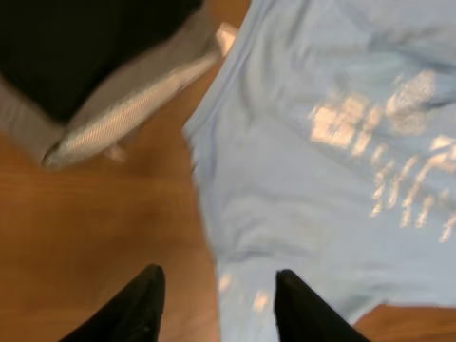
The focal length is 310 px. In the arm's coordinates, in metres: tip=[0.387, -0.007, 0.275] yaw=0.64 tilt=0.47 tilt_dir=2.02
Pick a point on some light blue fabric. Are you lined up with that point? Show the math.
Light blue fabric: at (354, 127)
Where the gripper would land: (198, 200)
Gap right in the image ~ 0.199 m
Gap up in the image ~ 0.093 m
Image right, in the arm's axes = (cos(yaw), sin(yaw)) = (cos(0.64), sin(0.64)) = (0.802, 0.597)
Image up, in the arm's axes = (-sin(yaw), cos(yaw)) = (-0.597, 0.802)
Move = gap right * image right + gap up * image up = 0.199 * (0.802, 0.597) + 0.093 * (-0.597, 0.802) = (0.104, 0.193) m
Target = tip + move = (0.387, -0.007) + (0.104, 0.193) = (0.491, 0.186) m
Distance to move = sqrt(0.104**2 + 0.193**2) = 0.219 m
Lined up (within 0.02 m)? 0.219 >= 0.02, so no
